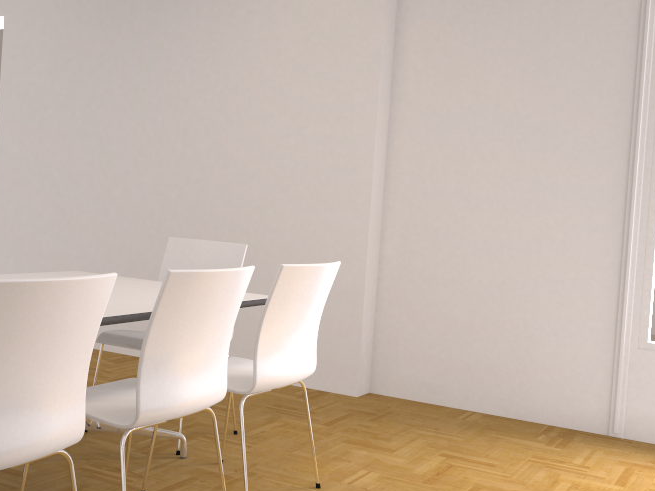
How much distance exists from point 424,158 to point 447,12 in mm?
884

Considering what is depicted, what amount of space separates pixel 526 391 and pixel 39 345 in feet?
11.8

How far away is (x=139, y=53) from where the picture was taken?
242 inches

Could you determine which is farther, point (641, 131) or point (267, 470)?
point (641, 131)

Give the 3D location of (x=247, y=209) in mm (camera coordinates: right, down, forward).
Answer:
(-523, -236, 5765)

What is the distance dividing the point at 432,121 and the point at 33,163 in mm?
3118

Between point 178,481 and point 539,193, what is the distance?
106 inches

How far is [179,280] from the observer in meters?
2.56

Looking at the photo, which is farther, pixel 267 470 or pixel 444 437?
pixel 444 437

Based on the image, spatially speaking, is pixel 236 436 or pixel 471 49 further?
pixel 471 49

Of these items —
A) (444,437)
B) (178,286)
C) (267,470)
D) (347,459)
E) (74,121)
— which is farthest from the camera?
(74,121)

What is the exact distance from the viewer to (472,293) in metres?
5.29

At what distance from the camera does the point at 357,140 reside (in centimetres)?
541

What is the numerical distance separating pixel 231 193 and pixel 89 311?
361 centimetres

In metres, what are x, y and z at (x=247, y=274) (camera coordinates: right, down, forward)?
(-0.26, 0.09, 2.88)

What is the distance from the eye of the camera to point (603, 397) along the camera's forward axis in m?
4.97

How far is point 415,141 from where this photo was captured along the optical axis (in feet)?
17.8

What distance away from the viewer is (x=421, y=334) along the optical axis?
17.8 ft

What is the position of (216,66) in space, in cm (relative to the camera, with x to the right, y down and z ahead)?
(-74, -120, 586)

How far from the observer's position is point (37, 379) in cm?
215

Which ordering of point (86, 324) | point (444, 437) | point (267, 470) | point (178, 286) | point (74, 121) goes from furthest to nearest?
point (74, 121) > point (444, 437) > point (267, 470) > point (178, 286) > point (86, 324)

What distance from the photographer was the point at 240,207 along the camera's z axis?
5787 millimetres

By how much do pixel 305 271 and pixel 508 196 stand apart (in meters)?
2.30
